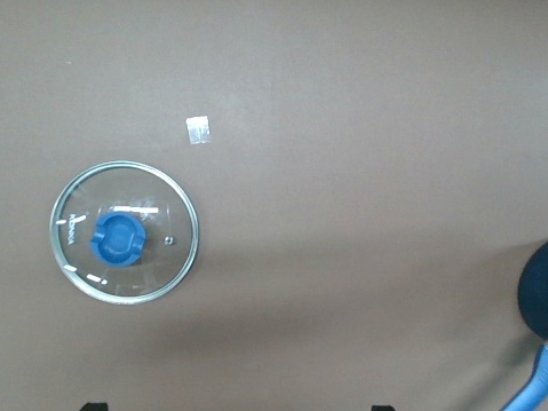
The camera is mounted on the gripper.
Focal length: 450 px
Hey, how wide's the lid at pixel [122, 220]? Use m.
0.171m.
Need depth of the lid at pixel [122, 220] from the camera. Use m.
0.506m.
